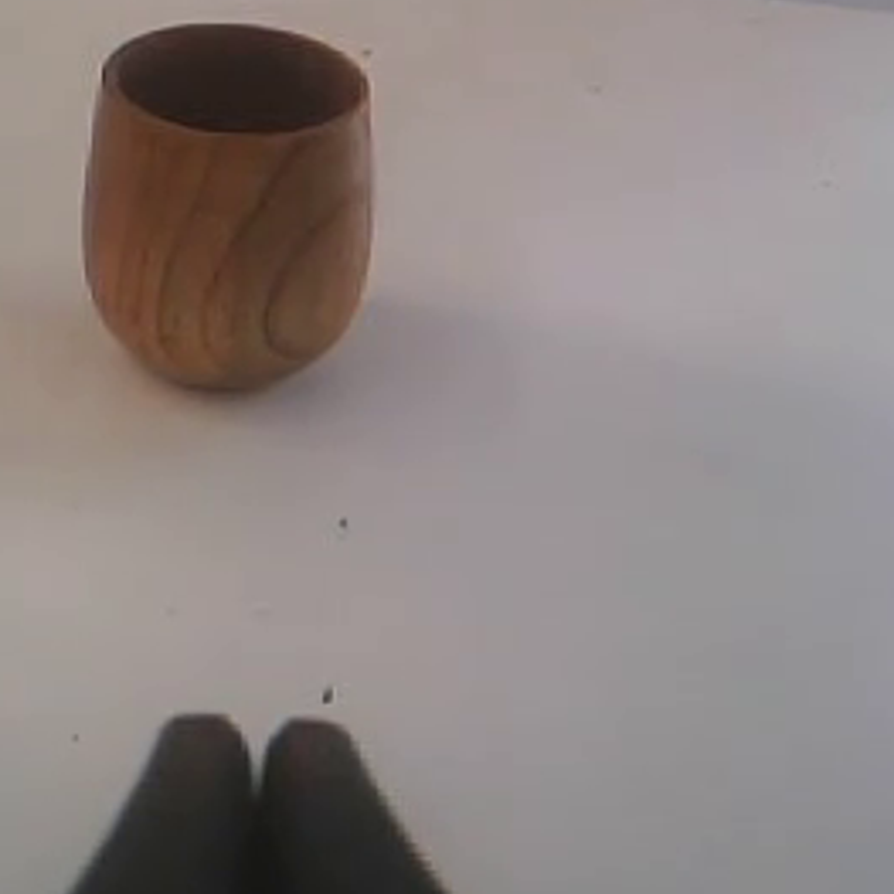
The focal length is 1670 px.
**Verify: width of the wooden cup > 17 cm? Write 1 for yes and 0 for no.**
0

